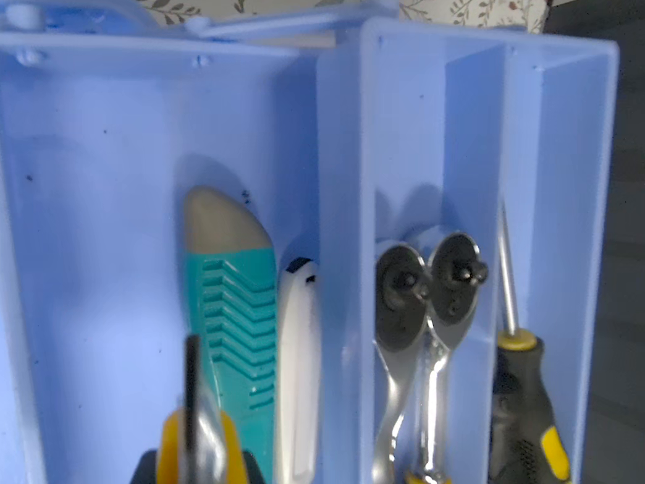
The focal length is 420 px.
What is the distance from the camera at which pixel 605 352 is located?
1.313 feet

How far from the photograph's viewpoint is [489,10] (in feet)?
1.16

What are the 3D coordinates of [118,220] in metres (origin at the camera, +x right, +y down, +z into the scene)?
(-0.064, -0.006, 0.120)

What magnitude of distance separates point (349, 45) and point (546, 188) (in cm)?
11.5

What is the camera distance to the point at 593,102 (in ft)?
0.59

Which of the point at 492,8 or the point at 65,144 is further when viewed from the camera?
the point at 492,8

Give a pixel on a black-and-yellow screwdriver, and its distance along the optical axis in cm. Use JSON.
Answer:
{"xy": [527, 424], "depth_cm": 18.2}

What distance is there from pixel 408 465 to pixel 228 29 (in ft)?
0.47

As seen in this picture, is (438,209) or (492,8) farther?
(492,8)

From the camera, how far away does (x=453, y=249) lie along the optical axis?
149 millimetres

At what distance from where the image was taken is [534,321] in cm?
19.6

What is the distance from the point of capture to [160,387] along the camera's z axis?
0.13 meters

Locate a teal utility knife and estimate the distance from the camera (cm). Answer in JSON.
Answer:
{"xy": [231, 314], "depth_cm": 13.6}

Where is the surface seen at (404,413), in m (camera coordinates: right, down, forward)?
(0.024, 0.053, 0.152)

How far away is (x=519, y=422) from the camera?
18.0 cm

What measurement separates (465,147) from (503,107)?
15mm

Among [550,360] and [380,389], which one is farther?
[550,360]

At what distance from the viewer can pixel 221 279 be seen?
0.439 feet
